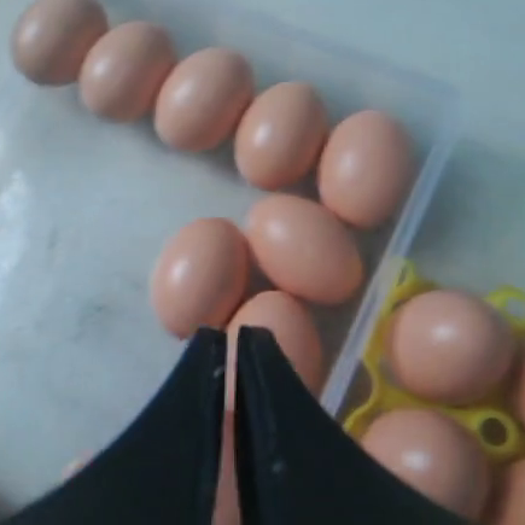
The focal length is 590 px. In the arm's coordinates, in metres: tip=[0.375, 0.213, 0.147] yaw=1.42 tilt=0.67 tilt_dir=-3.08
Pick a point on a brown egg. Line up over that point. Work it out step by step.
Brown egg: at (53, 34)
Where the gripper would land: (284, 384)
Gap right in the picture ≈ -0.110 m
Gap up in the picture ≈ 0.164 m
Picture right, in the arm's axes = (cos(yaw), sin(yaw)) = (cos(1.42), sin(1.42)) = (0.150, 0.989)
Picture up, in the arm's axes = (-sin(yaw), cos(yaw)) = (-0.989, 0.150)
Move = gap right × picture right + gap up × picture up = -0.110 × (0.150, 0.989) + 0.164 × (-0.989, 0.150) = (-0.179, -0.084) m
Goal = tip + move = (0.375, 0.213) + (-0.179, -0.084) = (0.196, 0.129) m
Distance to move = √((-0.179)² + (-0.084)²) = 0.198 m
Already lined up (within 0.02 m)? 0.198 ≥ 0.02, so no
